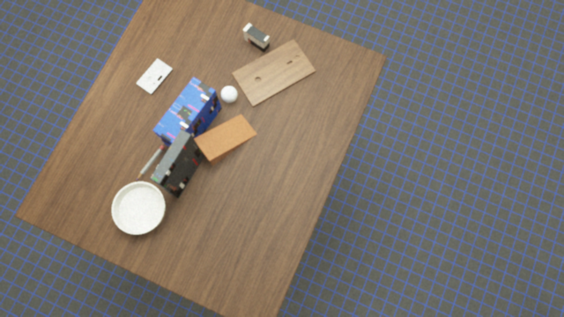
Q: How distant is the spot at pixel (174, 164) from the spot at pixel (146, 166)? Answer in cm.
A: 18.5 cm
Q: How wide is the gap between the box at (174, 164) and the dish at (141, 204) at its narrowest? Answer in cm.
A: 1.3 cm
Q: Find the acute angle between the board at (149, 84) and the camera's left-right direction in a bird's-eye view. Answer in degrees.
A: 55°
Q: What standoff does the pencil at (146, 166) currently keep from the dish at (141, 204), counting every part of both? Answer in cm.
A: 1.7 cm
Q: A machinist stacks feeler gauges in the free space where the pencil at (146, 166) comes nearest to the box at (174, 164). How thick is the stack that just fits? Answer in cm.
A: 6.9 cm
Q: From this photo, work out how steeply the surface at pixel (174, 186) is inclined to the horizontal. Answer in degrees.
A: 90°
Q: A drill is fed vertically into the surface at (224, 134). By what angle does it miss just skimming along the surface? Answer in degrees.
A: 69°
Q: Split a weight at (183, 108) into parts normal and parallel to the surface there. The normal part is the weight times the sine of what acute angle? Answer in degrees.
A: 90°
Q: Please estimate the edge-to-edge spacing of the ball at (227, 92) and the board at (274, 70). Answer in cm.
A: 1.6 cm
